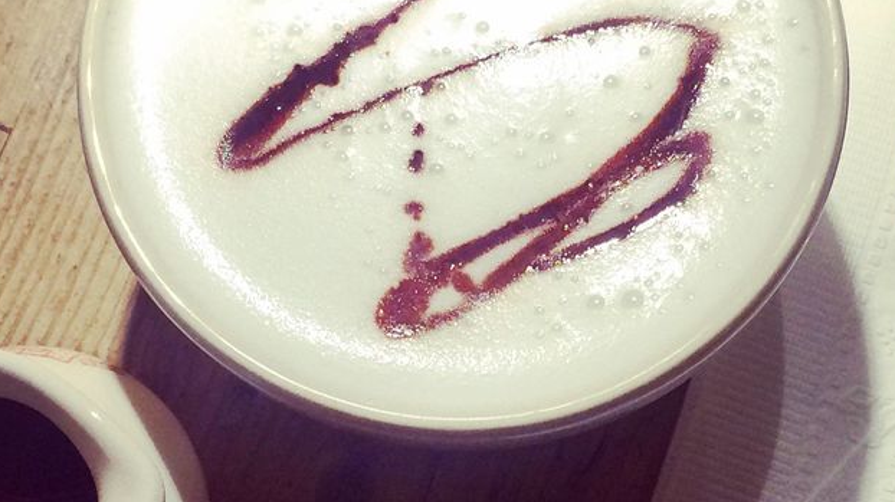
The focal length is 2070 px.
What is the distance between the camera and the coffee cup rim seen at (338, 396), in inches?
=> 11.4 in
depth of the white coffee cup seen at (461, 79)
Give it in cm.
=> 30.2 cm
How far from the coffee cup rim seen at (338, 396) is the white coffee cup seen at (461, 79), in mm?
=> 50 mm
